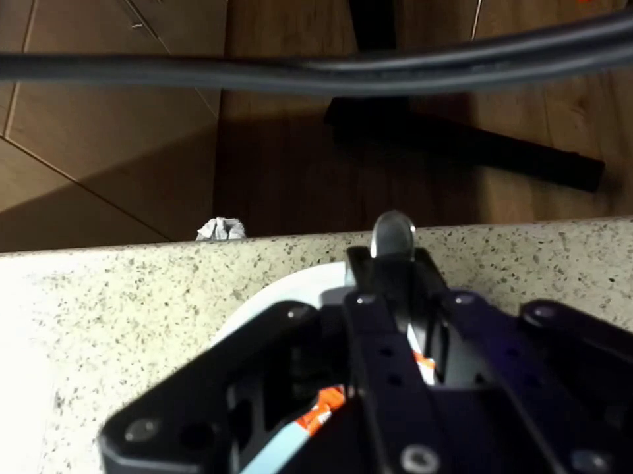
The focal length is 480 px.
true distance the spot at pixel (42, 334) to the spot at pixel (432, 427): 15.1 inches
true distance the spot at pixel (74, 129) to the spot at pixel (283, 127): 27.9 inches
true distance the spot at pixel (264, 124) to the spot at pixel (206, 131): 7.9 inches
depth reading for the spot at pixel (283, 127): 53.5 inches
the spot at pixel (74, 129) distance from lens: 28.4 inches
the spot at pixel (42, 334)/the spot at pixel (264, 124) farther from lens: the spot at pixel (264, 124)
